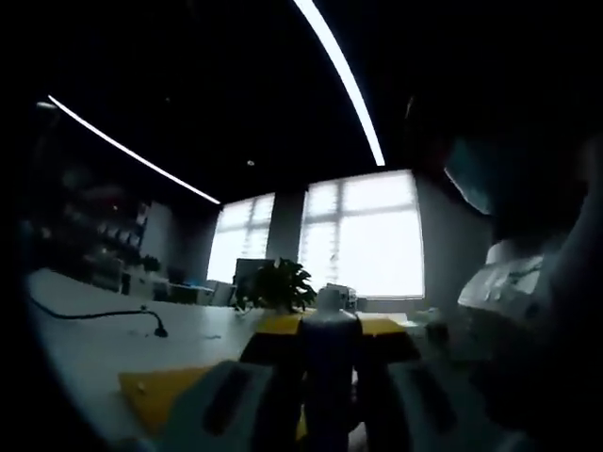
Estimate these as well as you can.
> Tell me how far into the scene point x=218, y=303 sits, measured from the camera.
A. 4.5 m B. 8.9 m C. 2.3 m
C
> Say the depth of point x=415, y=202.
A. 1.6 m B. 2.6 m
B
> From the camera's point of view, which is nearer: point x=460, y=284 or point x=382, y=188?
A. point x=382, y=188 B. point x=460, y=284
B
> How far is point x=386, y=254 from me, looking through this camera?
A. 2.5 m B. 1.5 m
A
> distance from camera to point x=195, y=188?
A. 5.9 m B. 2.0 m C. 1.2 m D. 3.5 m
D
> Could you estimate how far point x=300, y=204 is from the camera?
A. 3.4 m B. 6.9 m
A
